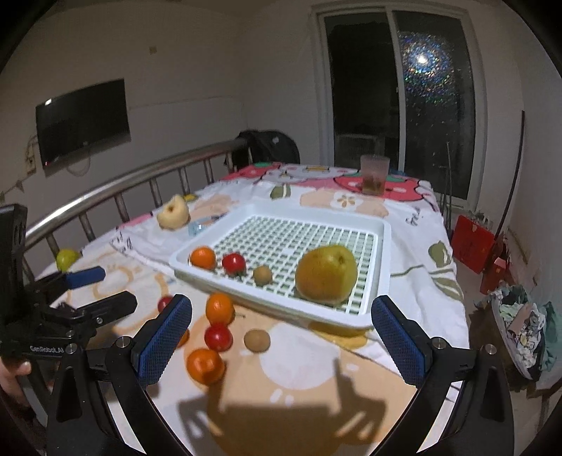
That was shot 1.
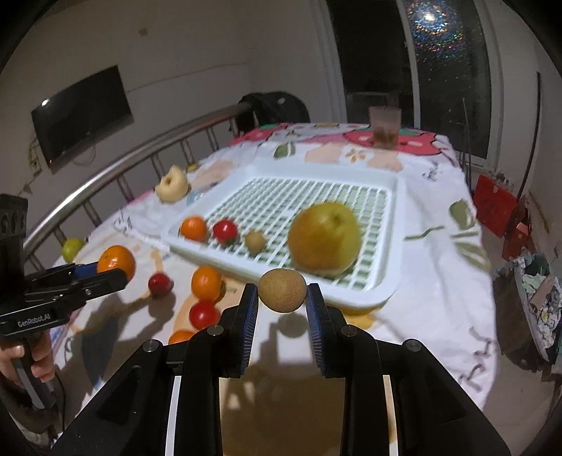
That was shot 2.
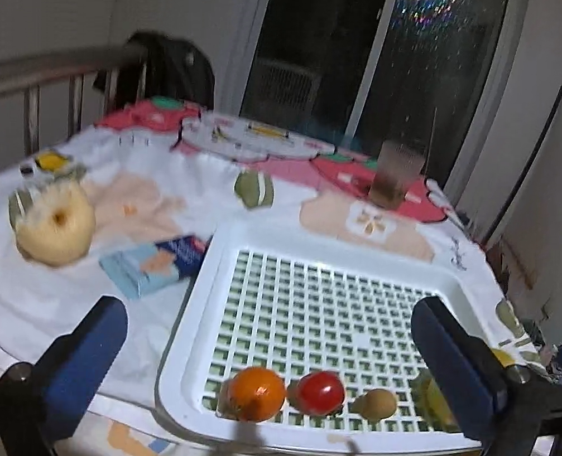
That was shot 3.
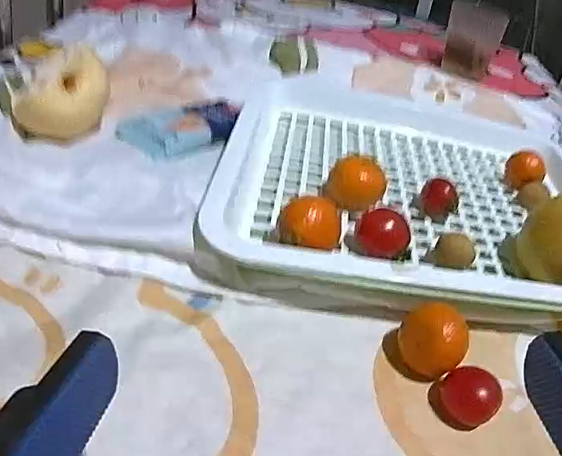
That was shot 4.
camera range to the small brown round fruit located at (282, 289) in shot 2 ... 11.2 centimeters
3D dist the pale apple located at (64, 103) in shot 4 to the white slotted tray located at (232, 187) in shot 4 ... 16.2 centimeters
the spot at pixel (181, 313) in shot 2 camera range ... 21.9 centimeters
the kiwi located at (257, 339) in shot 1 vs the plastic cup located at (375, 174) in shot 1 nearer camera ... The kiwi
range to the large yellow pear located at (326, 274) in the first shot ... 21.0 centimeters
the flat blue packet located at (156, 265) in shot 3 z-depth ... 30.9 centimeters
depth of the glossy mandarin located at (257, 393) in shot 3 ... 19.9 centimeters
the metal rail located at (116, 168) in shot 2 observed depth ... 51.6 centimeters
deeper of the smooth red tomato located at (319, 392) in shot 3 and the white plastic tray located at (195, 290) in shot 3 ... The white plastic tray
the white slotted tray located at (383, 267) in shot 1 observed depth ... 25.5 centimeters
